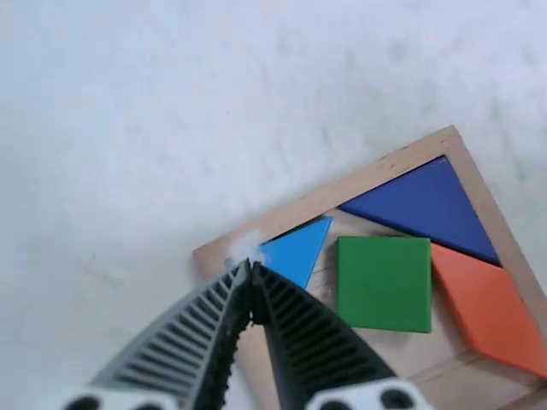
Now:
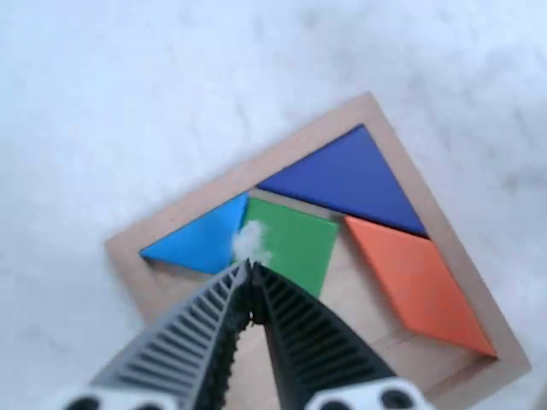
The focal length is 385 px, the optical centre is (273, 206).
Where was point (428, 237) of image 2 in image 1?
[501, 266]
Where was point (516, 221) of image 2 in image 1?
out of view
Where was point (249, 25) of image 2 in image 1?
[336, 54]
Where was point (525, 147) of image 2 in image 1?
out of view
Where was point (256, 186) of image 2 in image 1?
[338, 207]
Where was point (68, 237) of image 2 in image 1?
[157, 243]
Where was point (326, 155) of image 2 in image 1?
[406, 182]
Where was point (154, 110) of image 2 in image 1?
[243, 129]
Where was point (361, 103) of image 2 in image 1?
[442, 134]
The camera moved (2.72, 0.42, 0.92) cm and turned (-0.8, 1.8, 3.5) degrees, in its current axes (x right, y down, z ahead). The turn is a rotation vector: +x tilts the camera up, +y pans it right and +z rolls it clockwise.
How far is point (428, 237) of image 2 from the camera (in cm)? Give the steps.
Match in image 1: (501, 266)
Lens distortion: small
Corrected for the turn = (501, 266) rotated by (0.8, -1.8, -3.5) degrees = (488, 246)
Shift in x = 488 − 428 = 60 px
Pixels from centre = 488 − 273 = 215 px
Depth = (focal length × move right − pixels from centre × move ahead) ÷ shift = (385 × 2.72 − 215 × 0.92) ÷ 60 = (1047.2 − 197.8) ÷ 60 = 849.4 ÷ 60 = 14.2 cm
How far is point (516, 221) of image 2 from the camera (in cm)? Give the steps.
Match in image 1: out of view, so can't triangulate
Depth ≈ 15.2 cm
